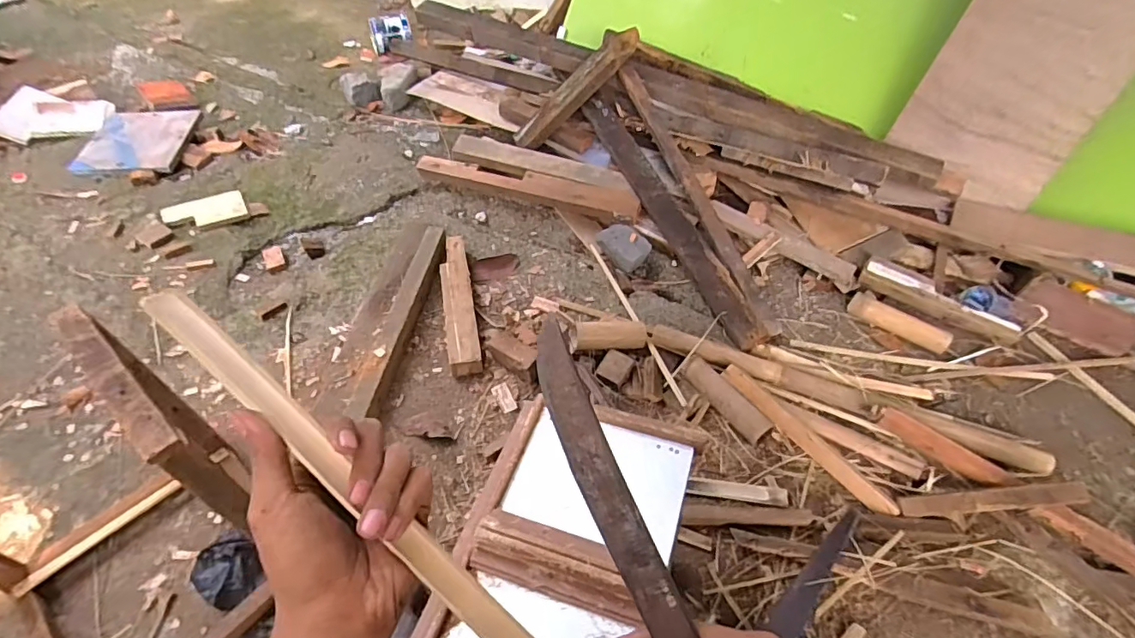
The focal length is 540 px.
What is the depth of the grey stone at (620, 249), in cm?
120.9
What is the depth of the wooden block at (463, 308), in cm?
109.4
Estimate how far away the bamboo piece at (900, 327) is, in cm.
108.4
